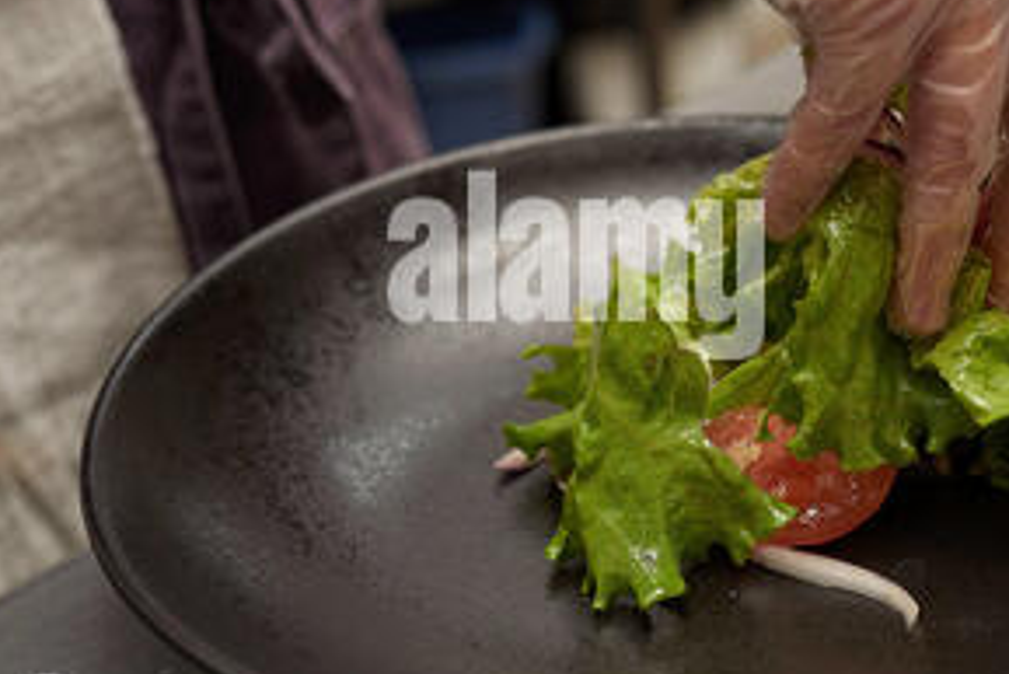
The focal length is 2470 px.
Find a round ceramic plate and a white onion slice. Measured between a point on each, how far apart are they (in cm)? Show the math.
Round ceramic plate: at (452, 581), depth ≈ 57.7 cm
White onion slice: at (836, 577), depth ≈ 55.7 cm
Offset in the image plane ≈ 8.8 cm
Depth offset = 57.7 - 55.7 = 2.0 cm
Total distance = √(offset in the image plane² + depth offset²) = √(8.8² + 2.0²) = 9.0 cm
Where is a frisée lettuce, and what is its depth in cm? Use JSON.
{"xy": [822, 396], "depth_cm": 57.1}
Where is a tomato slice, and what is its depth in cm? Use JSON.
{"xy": [801, 480], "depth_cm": 58.0}
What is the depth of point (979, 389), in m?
0.563
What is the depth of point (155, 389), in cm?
61.6
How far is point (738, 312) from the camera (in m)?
0.604
